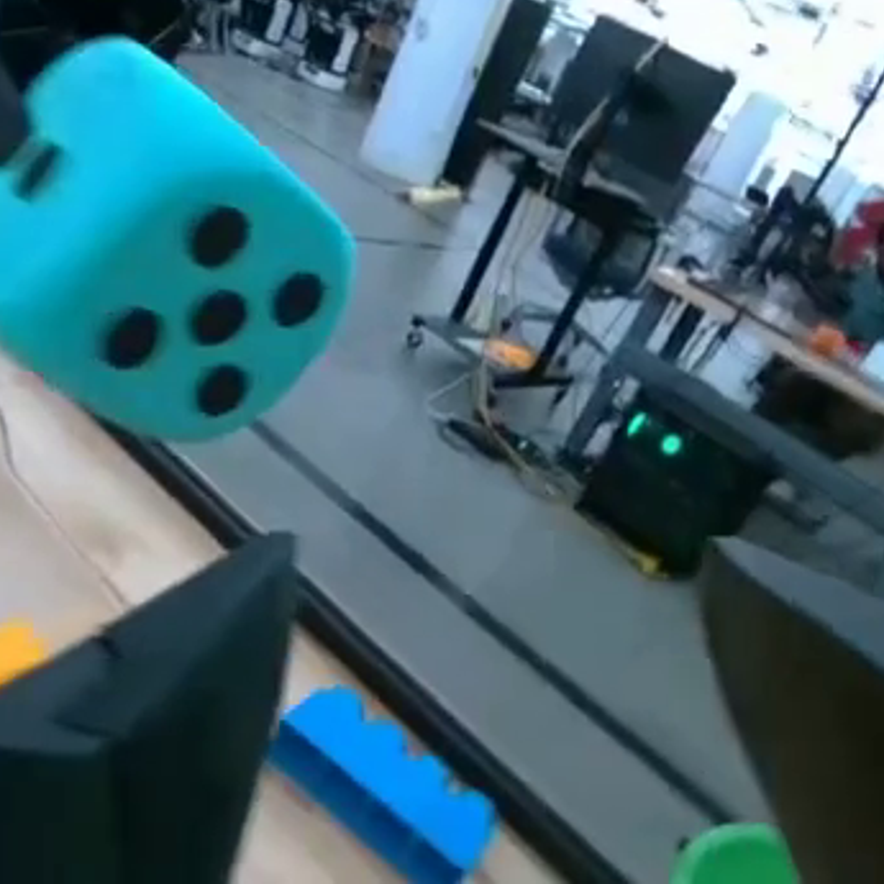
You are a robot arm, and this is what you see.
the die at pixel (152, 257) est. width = 9.6 cm
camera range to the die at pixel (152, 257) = 20.4 cm
